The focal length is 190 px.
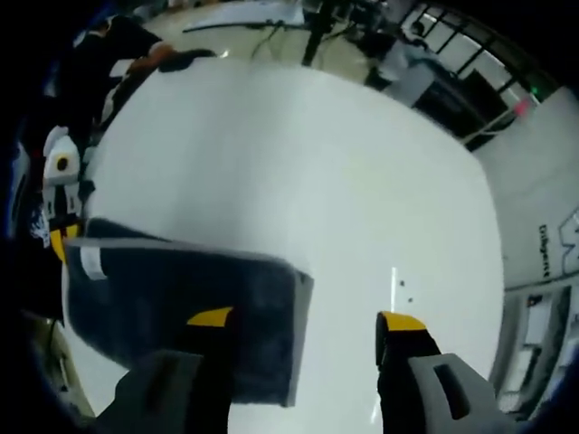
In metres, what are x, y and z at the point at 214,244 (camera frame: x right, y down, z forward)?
(-0.100, 0.022, 0.209)

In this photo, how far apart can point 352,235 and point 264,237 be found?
0.388ft

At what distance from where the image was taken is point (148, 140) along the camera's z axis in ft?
0.707

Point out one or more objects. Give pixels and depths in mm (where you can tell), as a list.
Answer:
- white table [317, 163]: 276 mm
- dark grey folded towel [181, 298]: 161 mm
- person [136, 45]
- small white label [90, 261]

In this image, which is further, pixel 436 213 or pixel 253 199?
pixel 436 213

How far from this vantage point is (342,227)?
0.257 meters

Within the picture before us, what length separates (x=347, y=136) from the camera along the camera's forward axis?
311 mm

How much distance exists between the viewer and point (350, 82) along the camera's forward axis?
38.1 centimetres

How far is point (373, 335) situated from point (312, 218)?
0.188 meters

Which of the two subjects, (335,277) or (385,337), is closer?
(385,337)

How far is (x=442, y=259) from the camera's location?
11.79 inches

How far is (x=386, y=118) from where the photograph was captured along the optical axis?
0.369 metres

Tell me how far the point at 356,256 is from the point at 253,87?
1.168 ft

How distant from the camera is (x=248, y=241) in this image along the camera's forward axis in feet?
0.724

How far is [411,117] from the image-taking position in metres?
0.412

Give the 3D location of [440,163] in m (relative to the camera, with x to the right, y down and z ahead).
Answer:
(0.367, -0.164, 0.388)

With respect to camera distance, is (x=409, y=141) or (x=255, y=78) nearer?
(x=255, y=78)

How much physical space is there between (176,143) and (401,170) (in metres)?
0.396
